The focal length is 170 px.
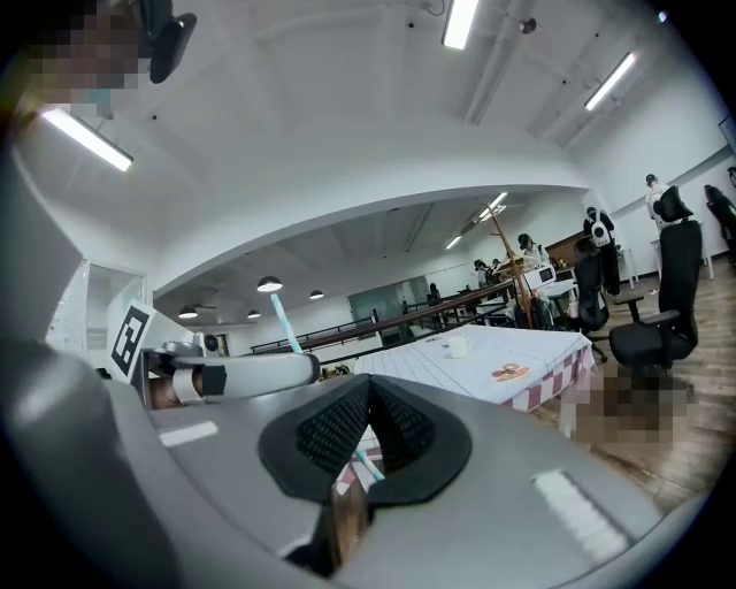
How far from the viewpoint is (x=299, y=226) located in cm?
169.0

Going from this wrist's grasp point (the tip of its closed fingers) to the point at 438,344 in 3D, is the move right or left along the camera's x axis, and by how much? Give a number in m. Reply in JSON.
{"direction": "right", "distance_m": 0.472}

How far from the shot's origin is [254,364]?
99 millimetres

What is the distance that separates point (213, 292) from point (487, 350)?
6.834 m

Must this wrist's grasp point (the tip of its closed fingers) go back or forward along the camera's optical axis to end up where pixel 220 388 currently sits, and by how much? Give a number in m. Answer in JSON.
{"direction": "back", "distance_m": 0.023}

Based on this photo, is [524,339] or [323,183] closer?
[524,339]

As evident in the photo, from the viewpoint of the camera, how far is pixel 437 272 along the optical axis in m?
6.064

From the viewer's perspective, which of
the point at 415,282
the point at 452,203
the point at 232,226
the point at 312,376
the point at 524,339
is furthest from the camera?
the point at 415,282

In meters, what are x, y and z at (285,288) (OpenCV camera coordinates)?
(-3.119, -0.101, 6.016)

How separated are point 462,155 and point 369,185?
4.477 ft

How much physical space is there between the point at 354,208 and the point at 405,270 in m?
4.626

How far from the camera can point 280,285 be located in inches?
134.34

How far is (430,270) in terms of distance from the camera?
6072mm

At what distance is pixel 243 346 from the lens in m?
5.357

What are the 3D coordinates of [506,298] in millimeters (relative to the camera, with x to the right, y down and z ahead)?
(1540, 86, 1686)

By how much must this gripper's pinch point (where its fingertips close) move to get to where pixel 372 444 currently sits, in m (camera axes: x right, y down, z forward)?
(0.011, 0.411, 0.318)

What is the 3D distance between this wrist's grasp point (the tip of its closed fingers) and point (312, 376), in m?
0.037

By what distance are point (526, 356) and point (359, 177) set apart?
2049mm

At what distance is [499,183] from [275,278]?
4.121m

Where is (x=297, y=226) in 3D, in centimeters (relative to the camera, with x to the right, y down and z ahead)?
(-76.8, -67.8, 167.9)

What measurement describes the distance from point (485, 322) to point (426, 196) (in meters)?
2.130

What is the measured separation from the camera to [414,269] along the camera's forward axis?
6.092m

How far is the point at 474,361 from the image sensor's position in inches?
26.58

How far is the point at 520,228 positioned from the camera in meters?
3.911

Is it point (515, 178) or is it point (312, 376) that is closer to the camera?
point (312, 376)

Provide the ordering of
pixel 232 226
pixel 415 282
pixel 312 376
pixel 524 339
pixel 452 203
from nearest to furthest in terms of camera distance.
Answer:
pixel 312 376, pixel 524 339, pixel 232 226, pixel 452 203, pixel 415 282

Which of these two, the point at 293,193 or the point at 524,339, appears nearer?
the point at 524,339
